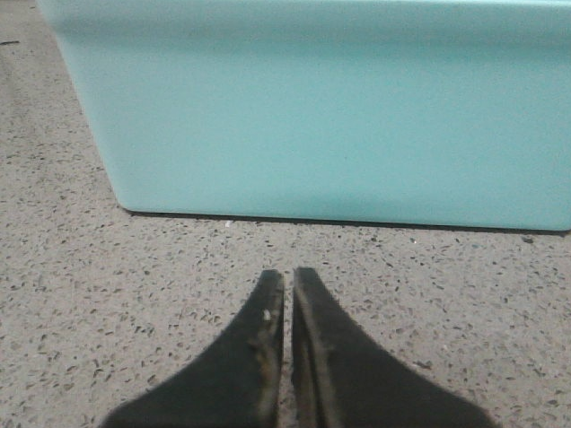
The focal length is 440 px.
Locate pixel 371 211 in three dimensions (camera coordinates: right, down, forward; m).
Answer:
(0.040, -0.001, 0.204)

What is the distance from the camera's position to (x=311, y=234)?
0.208 m

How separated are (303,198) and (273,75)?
0.200 feet

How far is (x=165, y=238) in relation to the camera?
0.205 metres

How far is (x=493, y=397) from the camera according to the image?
147 mm

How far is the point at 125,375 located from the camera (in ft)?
0.493

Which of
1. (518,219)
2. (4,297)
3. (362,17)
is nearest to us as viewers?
(362,17)

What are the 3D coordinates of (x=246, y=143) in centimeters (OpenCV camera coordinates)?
(-1.6, -2.9, 18.2)

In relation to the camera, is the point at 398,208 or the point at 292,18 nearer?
the point at 292,18

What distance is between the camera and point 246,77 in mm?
162

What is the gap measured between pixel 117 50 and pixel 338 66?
0.261ft

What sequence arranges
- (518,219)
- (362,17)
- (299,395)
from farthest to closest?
(518,219) > (362,17) > (299,395)

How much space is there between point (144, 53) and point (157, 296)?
0.304 feet

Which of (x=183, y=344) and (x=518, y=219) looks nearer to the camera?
(x=183, y=344)

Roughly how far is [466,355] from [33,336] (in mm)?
154

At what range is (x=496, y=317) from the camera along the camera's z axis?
0.172m

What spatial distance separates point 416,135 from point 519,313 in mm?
80

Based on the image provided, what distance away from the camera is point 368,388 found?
6.2 cm

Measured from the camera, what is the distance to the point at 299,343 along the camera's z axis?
0.314ft

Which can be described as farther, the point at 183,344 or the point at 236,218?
the point at 236,218

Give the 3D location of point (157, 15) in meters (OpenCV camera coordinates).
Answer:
(-0.044, -0.068, 0.150)

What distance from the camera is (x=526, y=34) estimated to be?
0.476 feet

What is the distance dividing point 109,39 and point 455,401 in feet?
0.507
